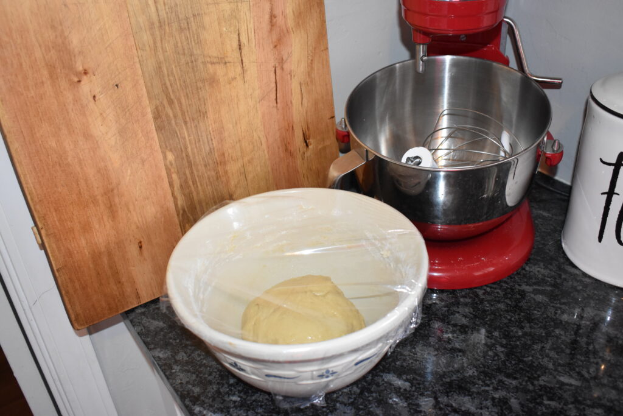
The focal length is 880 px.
The real-world distance between the plastic wrap @ (288, 254) and the bowl rim @ (310, 346) is approximately 216 mm.
The breadth of the plastic wrap is about 288 mm.
The span of the ball of dough along its longest direction is 122 mm.
At its longest, the bowl rim @ (310, 346) measures roughly 234 mm.
